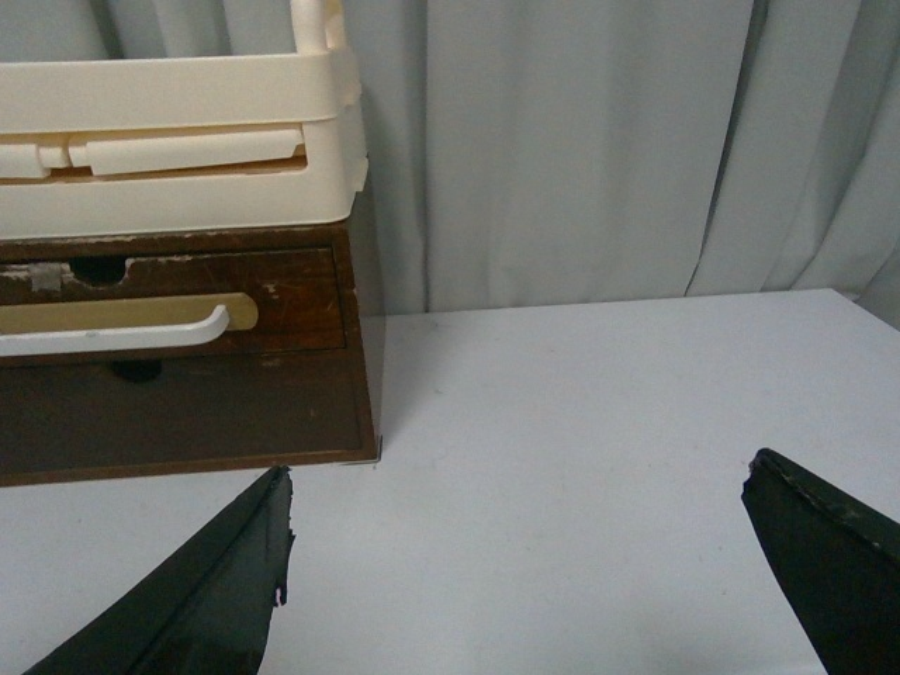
Is the drawer @ (291, 284) beyond a 200 mm straight-line reach from the fingertips of the gripper? Format: JSON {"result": true}
Which way, right or left, must a person slide the curved handle @ (204, 331) in this image to put it in line with the gripper? Format: JSON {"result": "right"}
